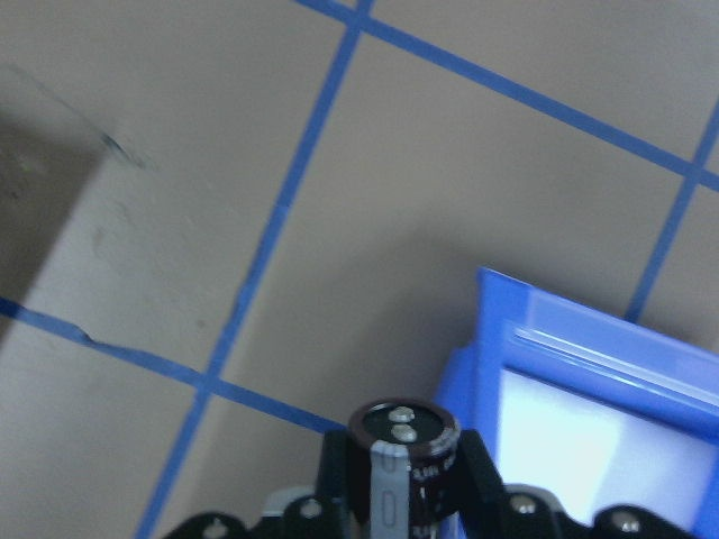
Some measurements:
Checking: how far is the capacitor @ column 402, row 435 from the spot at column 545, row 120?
That's roughly 26.4 cm.
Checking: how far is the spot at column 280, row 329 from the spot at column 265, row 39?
That's roughly 17.9 cm.
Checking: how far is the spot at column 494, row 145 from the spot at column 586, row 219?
That's roughly 7.7 cm.
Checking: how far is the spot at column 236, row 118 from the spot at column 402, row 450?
That's roughly 24.9 cm.
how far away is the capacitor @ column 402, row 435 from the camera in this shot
13.2 cm.
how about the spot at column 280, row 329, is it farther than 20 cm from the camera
Yes.
